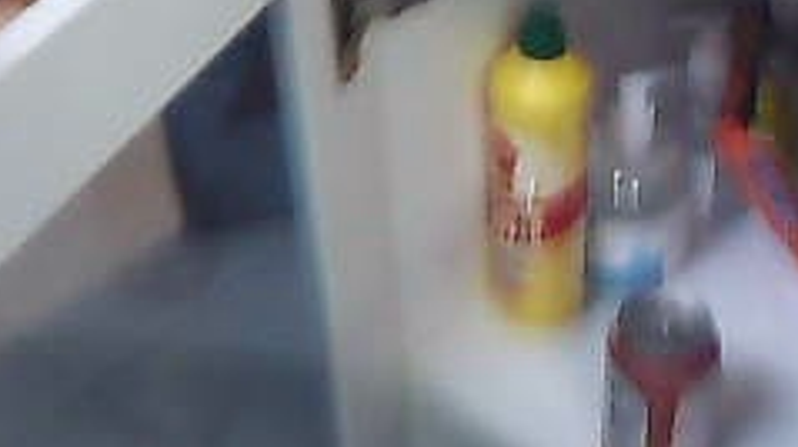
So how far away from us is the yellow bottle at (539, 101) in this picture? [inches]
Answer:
34.4 inches
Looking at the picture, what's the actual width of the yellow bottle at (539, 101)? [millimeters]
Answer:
58 millimeters
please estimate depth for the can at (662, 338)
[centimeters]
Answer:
84.7 centimeters
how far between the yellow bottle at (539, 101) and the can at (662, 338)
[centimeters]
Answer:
15.5 centimeters
